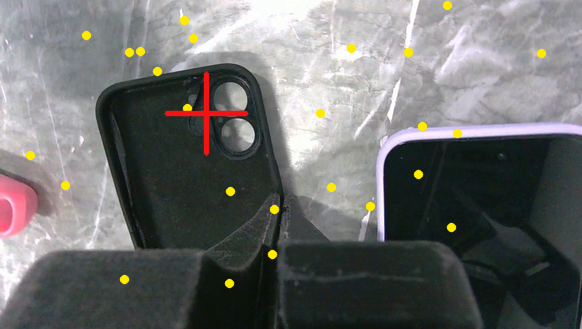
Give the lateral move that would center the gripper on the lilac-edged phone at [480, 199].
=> Roughly 7.6 cm right.
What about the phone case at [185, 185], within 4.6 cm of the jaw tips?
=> No.
